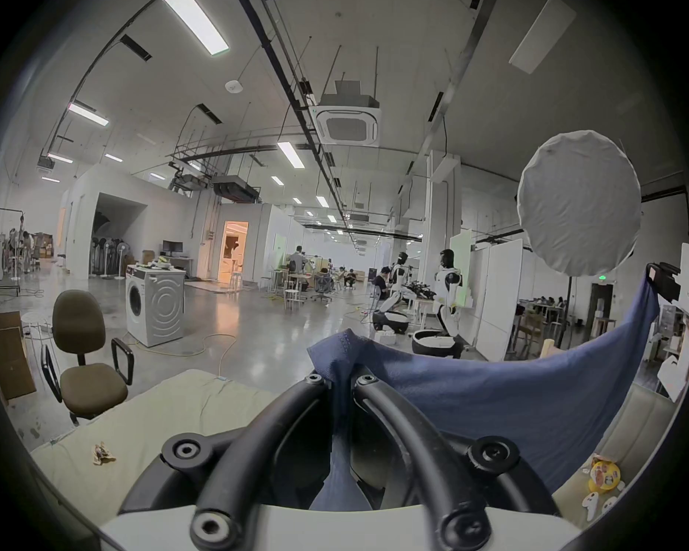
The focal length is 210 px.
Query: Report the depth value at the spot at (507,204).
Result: roughly 6169 mm
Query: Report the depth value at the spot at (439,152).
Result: roughly 5130 mm
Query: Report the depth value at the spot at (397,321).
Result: roughly 3720 mm
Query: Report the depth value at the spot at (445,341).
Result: roughly 2541 mm
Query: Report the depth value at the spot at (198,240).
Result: roughly 5969 mm
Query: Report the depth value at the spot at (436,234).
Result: roughly 5459 mm
